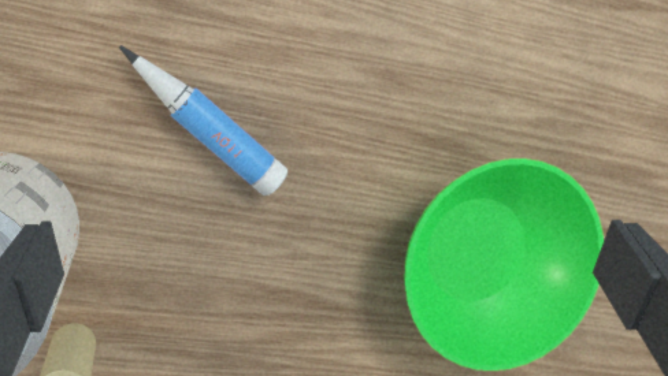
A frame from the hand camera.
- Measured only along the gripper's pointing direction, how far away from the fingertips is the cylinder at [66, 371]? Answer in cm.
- 8.7 centimetres
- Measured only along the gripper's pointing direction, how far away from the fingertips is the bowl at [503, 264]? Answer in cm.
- 18.3 centimetres
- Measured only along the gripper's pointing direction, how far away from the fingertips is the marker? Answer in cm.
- 17.2 centimetres
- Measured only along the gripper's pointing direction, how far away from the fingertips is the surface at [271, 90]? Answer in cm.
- 20.2 centimetres
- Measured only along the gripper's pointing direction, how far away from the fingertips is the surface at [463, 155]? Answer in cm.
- 20.8 centimetres
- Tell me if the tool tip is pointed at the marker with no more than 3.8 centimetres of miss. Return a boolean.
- False
